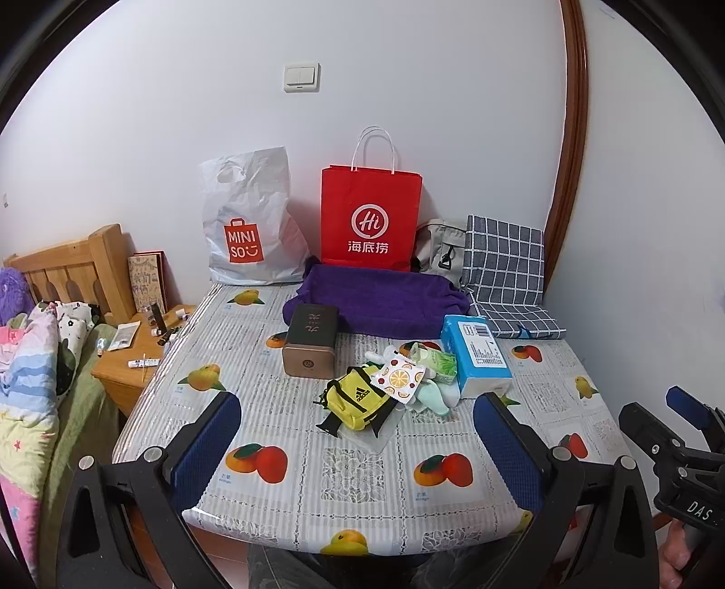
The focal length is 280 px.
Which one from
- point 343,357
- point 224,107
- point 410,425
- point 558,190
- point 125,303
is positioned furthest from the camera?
point 125,303

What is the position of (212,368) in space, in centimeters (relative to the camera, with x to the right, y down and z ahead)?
(-24.9, 9.1, 42.7)

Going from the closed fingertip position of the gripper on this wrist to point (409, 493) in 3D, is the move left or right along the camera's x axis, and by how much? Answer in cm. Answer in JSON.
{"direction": "right", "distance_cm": 6.4}

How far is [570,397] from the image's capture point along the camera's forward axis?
41.8cm

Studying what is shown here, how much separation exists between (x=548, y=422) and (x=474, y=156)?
673 mm

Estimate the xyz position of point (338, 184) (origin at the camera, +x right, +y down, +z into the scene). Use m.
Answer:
(-0.044, -0.290, 0.571)

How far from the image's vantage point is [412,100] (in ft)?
1.800

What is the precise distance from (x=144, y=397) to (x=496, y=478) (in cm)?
55.6

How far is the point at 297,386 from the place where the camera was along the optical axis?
1.385ft

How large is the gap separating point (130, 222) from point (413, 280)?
0.945 m

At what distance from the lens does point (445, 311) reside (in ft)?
1.875

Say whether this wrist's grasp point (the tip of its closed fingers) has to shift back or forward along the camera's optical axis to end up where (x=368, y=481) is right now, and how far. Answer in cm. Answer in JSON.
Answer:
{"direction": "forward", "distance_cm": 17.2}

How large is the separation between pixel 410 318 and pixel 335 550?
0.446m

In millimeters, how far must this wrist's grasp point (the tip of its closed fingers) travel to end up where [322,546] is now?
251

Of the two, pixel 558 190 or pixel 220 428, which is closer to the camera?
pixel 220 428

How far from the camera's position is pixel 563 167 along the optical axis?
0.594 m

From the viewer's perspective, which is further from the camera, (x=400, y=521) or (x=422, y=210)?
(x=422, y=210)

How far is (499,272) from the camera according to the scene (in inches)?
24.73

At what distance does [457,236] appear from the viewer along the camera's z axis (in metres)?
0.644

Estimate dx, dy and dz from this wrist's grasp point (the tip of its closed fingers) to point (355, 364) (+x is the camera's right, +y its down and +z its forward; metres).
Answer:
(-0.003, 0.051, 0.341)

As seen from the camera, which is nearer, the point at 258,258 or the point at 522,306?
the point at 258,258

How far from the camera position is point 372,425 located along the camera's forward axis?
353 millimetres

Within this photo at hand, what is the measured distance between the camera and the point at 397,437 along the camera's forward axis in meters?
0.359

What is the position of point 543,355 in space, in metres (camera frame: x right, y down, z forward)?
(0.413, 0.091, 0.516)

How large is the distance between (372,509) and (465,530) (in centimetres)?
12.2

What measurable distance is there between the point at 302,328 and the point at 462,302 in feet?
1.177

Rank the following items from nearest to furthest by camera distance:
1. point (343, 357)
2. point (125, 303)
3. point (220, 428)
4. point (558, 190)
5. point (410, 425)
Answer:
point (220, 428) → point (410, 425) → point (343, 357) → point (558, 190) → point (125, 303)
